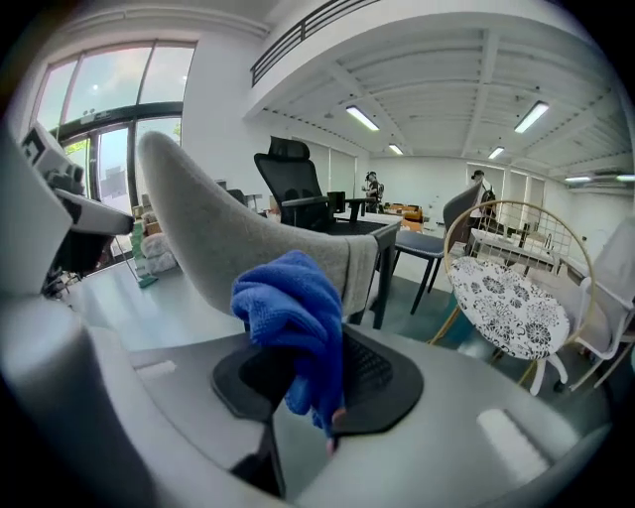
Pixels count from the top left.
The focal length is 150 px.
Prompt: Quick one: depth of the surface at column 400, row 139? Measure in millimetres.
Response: 3506 mm

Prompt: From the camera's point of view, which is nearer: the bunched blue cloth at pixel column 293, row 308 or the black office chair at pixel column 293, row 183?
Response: the bunched blue cloth

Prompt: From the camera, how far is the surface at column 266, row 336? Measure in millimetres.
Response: 64 mm

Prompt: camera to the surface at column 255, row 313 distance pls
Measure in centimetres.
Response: 6.6 cm

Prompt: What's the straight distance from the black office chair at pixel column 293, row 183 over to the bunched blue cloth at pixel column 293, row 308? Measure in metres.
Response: 1.021 m

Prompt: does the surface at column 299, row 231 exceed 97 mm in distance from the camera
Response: yes

